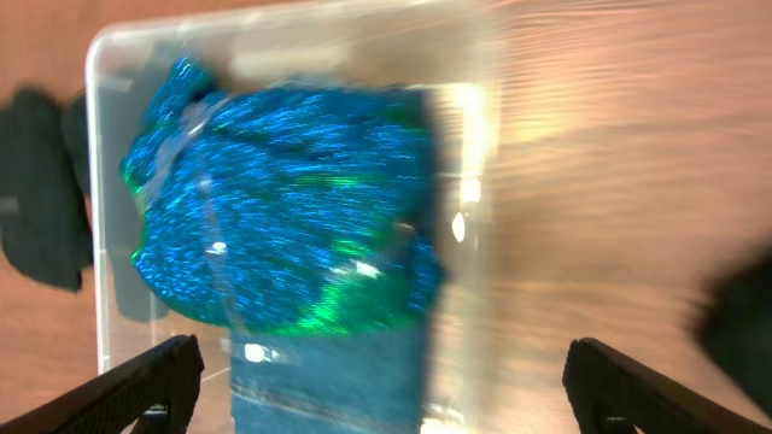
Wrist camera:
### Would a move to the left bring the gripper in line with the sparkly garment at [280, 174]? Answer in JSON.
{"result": true}

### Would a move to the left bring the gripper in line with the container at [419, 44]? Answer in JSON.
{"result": false}

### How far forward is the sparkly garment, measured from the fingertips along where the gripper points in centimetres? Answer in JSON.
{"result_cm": 13.3}

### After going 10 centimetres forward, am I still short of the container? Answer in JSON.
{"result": true}

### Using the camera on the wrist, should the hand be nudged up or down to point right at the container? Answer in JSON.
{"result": "up"}

